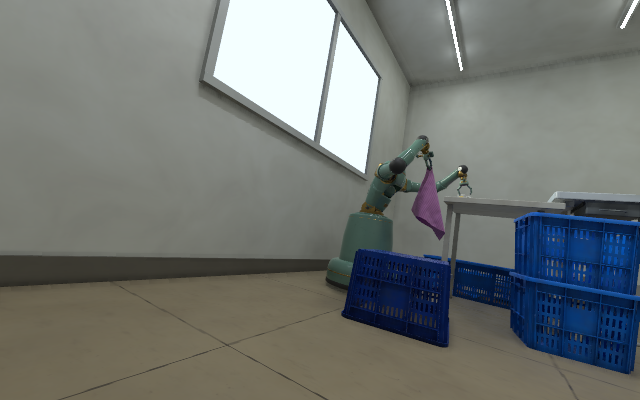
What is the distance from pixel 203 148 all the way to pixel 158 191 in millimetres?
314

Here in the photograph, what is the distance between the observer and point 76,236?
1.02 meters

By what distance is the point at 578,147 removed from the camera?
2942 millimetres

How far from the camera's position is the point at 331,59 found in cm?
227.4

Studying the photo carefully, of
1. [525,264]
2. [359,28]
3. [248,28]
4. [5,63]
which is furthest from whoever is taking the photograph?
[359,28]

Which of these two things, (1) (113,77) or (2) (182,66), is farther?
(2) (182,66)

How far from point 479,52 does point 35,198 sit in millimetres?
4029

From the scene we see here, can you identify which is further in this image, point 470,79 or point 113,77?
point 470,79

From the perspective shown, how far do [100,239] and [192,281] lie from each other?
1.388 feet

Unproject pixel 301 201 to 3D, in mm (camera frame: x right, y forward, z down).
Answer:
(-144, 2131, 12)

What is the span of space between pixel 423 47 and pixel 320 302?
3.28 metres

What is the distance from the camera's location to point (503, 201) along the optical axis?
5.197 feet

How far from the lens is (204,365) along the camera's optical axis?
613 mm

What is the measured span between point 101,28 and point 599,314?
2200 millimetres

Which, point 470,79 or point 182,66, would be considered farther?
point 470,79

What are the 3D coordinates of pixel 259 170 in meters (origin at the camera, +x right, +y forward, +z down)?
(-0.386, 1.749, -0.188)

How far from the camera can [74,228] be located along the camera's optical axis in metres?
1.01

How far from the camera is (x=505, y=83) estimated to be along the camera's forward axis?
343.9 cm

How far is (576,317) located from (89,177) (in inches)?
77.91

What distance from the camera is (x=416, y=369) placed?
2.521ft

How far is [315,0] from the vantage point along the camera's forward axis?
2092 millimetres

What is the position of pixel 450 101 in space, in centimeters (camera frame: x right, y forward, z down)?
(179.5, 376.7, -135.5)

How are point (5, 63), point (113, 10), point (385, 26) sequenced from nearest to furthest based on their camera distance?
point (5, 63) < point (113, 10) < point (385, 26)
